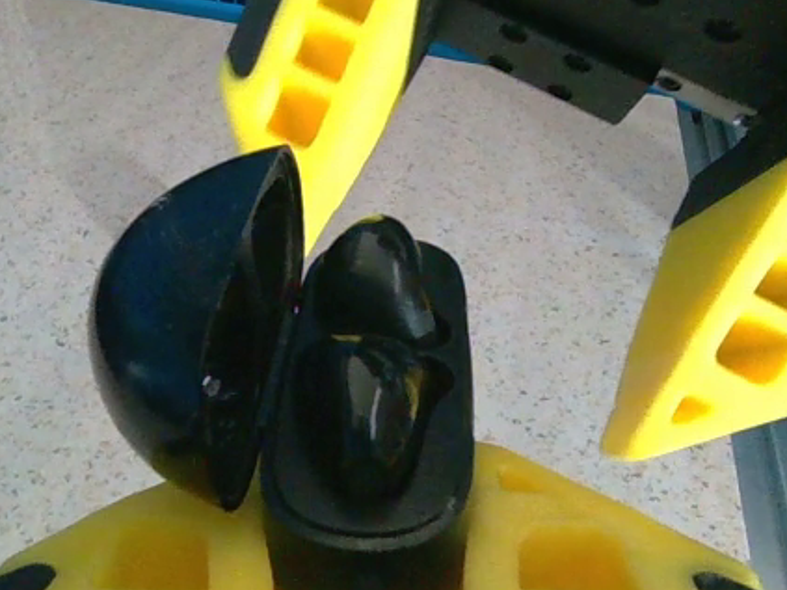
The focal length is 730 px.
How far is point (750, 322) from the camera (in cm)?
11.9
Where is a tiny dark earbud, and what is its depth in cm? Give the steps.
Position in the image: (371, 293)
Edges: (317, 281), (421, 281)
Apparent size = 421 - 317 = 104 px
Real size ≈ 1.2 cm
Depth = focal length × real size / apparent size = 730 × 1.2 / 104 = 8.4 cm
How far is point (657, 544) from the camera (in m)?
0.065
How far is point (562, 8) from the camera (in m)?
0.155
